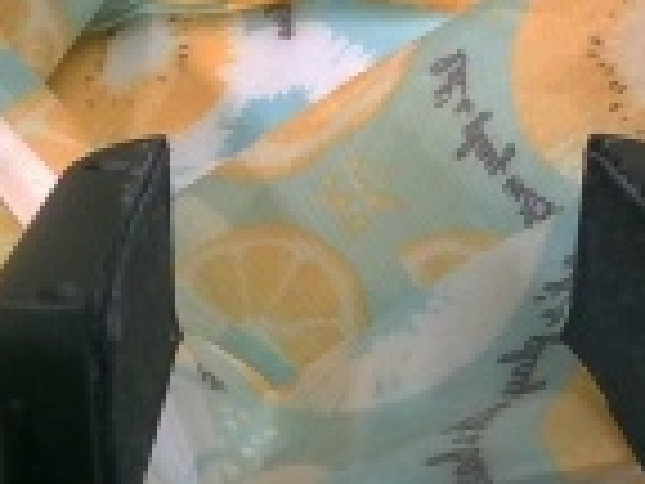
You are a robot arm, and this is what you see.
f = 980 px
The depth of point (360, 477) is 10.6 cm.
Of point (441, 257) and point (87, 392), the one nearer the lens is point (87, 392).
Along the optical axis, point (141, 29) is offset behind point (418, 338) by 7.7 cm.
Of point (132, 298) and point (468, 127), the more remote from the camera is point (468, 127).
The actual distance between point (441, 257) and point (132, 298) is close to 7.3 cm.
